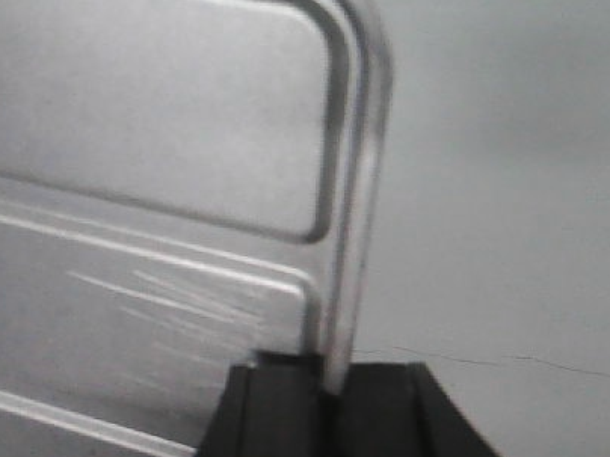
Q: distance between point (x=92, y=373) and point (x=287, y=165)?
a) 0.035 m
b) 0.091 m
c) 0.022 m
d) 0.057 m
=> d) 0.057 m
Estimate depth: point (x=225, y=426).
a) 0.096 m
b) 0.053 m
c) 0.029 m
=> a) 0.096 m
Is point (x=227, y=276) or is point (x=40, y=432) the farther one from the camera?
a) point (x=40, y=432)
b) point (x=227, y=276)
=> a) point (x=40, y=432)
Not the pixel distance, the real one: how far is point (x=225, y=426) from point (x=40, y=432)?
a) 0.036 m
b) 0.066 m
=> b) 0.066 m
If I drew a straight line from point (x=142, y=236) to point (x=227, y=276), how long would it be?
a) 0.055 m
b) 0.030 m
c) 0.017 m
=> c) 0.017 m
Which sits closer to the camera, point (x=287, y=165) or point (x=92, y=373), in this frame?
a) point (x=92, y=373)
b) point (x=287, y=165)
=> b) point (x=287, y=165)
